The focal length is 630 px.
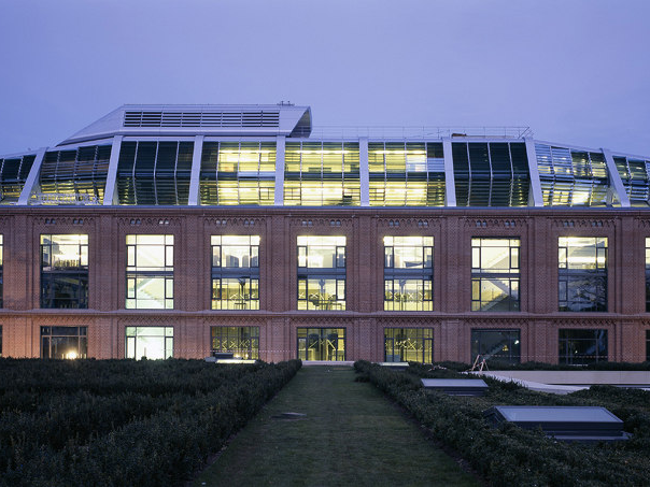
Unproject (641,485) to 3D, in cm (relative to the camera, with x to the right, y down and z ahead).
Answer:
(430, 328, 857)

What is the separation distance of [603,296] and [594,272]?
170 centimetres

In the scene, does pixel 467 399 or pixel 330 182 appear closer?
pixel 467 399

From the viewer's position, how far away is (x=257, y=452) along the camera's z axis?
1293 cm

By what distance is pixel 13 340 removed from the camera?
41.9m

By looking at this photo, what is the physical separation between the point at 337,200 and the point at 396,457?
106 feet

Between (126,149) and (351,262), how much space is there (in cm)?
1806

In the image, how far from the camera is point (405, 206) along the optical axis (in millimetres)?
42443

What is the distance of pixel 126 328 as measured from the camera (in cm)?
4240

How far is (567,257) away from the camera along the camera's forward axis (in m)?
42.8

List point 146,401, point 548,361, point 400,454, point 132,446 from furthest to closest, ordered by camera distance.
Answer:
point 548,361, point 146,401, point 400,454, point 132,446

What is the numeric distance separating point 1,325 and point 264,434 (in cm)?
3427

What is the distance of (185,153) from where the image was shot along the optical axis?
147 feet

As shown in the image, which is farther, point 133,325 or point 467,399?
point 133,325

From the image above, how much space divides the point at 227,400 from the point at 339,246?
93.7 ft

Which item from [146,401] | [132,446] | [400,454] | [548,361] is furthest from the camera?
[548,361]

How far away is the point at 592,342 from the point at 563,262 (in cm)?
566

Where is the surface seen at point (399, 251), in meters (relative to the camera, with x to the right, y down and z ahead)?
(5.12, 0.51, 43.00)

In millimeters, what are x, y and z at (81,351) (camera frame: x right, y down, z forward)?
(-16463, 7266, 42212)

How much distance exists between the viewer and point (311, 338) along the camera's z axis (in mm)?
42868

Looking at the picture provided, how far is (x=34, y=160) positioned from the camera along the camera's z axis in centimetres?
4494

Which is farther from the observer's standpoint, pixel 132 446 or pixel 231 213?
pixel 231 213

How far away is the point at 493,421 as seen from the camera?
44.4ft
